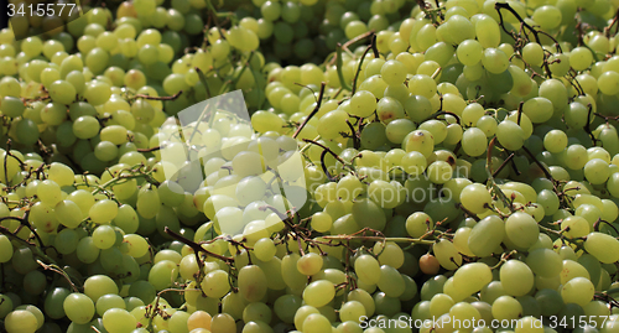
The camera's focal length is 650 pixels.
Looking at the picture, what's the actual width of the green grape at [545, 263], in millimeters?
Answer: 18 millimeters
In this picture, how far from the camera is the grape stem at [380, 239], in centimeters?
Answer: 35.6 centimeters
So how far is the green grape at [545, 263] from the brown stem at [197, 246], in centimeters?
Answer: 17.9 centimeters
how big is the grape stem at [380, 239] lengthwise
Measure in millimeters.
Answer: 62 millimeters
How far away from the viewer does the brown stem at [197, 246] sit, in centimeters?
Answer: 35.2 centimeters
